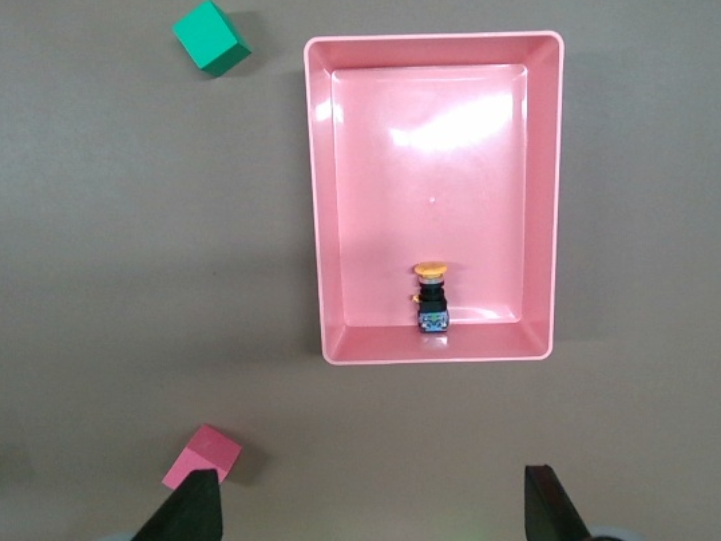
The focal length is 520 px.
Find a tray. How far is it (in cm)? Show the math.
Pixel: (323, 204)
Endpoints: (433, 35), (442, 361)
Apparent size = sqrt((442 - 433)^2 + (361 - 35)^2) = 326 px
True size: about 32.5 cm
Depth = focal length * true size / apparent size = 520 * 32.5 / 326 = 51.8 cm
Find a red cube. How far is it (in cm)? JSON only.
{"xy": [199, 457], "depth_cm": 62.7}
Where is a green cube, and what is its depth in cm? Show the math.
Pixel: (210, 36)
Endpoints: (188, 55), (232, 24)
Apparent size = sqrt((232 - 188)^2 + (55 - 24)^2) = 54 px
True size: about 5.5 cm
Depth = focal length * true size / apparent size = 520 * 5.5 / 54 = 53.0 cm
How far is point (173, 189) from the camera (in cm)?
60.4
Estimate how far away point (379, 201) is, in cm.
60.6
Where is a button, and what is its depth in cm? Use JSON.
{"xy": [434, 299], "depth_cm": 61.0}
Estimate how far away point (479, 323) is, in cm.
63.9
